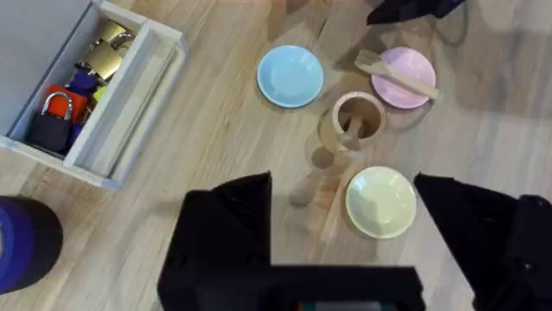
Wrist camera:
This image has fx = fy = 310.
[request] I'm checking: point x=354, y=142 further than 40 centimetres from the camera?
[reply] no
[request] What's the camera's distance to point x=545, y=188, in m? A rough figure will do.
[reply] 0.38 metres
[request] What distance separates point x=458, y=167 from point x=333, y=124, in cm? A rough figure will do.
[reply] 18 centimetres
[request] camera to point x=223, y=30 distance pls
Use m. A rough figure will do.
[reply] 0.39 metres
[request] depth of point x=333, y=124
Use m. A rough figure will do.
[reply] 0.31 metres
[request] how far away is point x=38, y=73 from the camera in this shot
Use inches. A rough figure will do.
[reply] 12 inches
